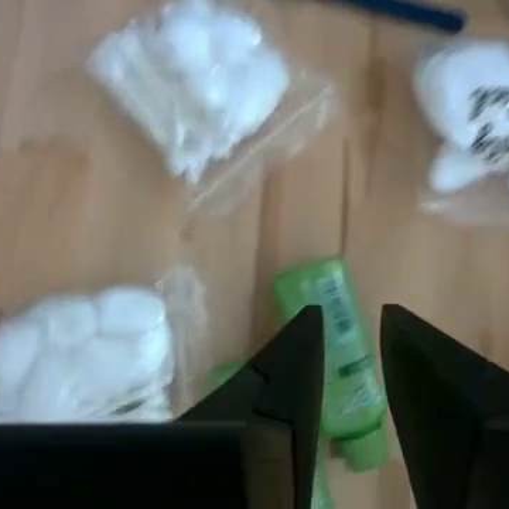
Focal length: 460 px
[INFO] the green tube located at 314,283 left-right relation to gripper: left
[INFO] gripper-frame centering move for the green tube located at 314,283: left: 1.2 cm, down: 3.3 cm
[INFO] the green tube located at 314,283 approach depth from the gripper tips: 10.1 cm
